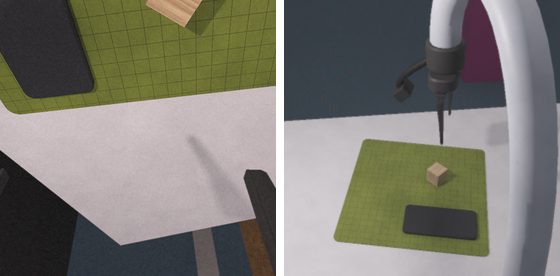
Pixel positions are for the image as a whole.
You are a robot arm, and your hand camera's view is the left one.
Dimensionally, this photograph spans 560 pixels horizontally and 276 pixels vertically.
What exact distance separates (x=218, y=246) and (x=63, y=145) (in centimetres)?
226.6

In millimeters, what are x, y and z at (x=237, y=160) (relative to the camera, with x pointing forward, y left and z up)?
(373, -141, -31)

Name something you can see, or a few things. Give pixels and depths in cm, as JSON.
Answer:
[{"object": "phone", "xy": [38, 45], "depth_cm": 24.4}]

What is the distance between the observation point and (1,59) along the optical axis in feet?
0.867

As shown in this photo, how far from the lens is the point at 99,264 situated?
2.543 metres

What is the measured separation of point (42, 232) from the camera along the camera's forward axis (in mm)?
1371

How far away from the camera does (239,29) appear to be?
0.236 metres

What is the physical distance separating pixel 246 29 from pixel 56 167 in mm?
296

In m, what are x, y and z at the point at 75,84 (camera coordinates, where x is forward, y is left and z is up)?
(0.273, 0.062, 0.054)

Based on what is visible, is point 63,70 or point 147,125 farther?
point 147,125

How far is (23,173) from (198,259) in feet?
3.998

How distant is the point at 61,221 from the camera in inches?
60.00

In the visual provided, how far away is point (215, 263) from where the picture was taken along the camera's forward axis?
1.701 metres

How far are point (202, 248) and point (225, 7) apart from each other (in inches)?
72.04

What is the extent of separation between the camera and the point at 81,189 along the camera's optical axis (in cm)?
42.9

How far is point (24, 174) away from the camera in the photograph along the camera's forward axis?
4.507 feet
